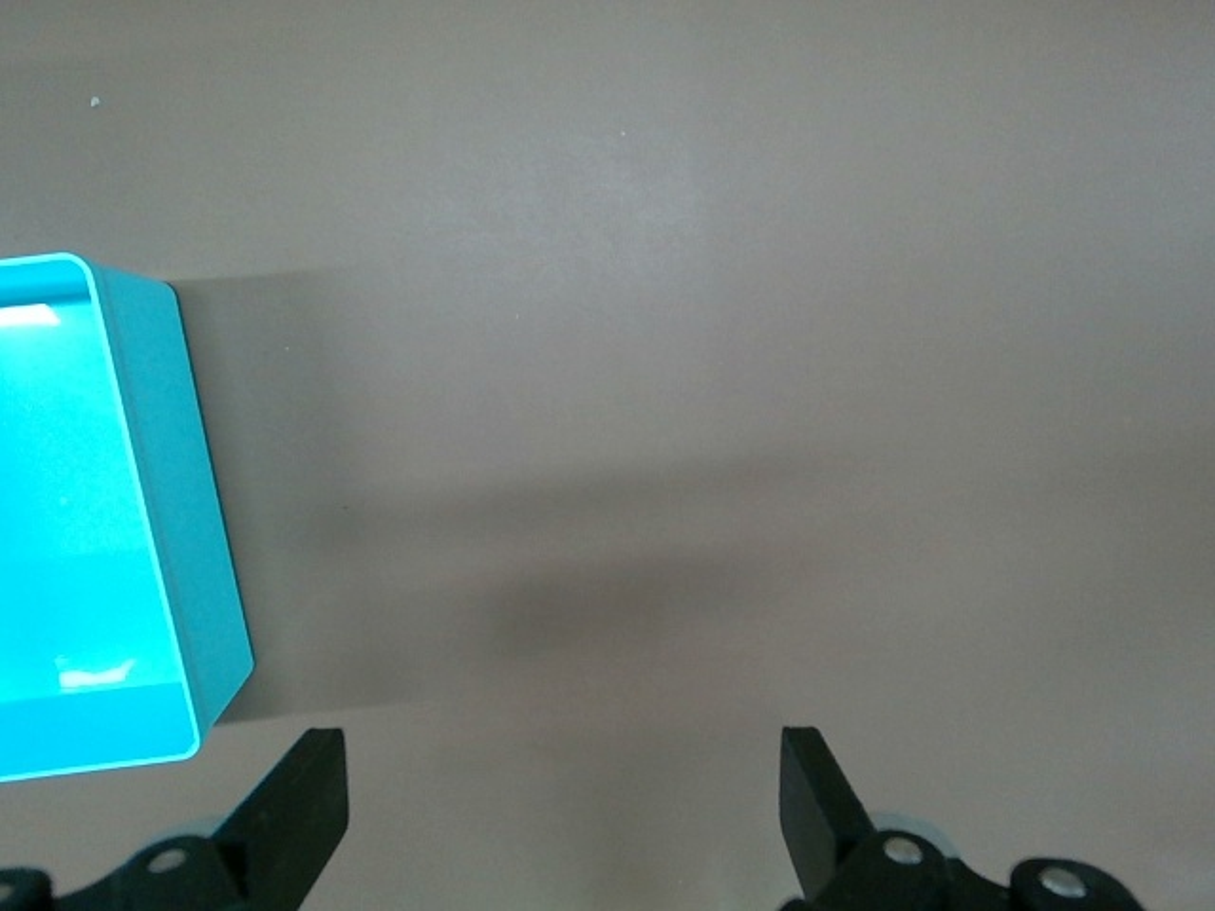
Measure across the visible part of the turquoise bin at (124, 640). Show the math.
Actual size ≈ 32.4 cm
Edge pixels: (126, 274), (126, 765)
Size in the image = 765 − 274 = 491 px
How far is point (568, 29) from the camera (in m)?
0.49
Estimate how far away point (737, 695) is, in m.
0.59
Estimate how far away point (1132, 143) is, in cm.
50.9
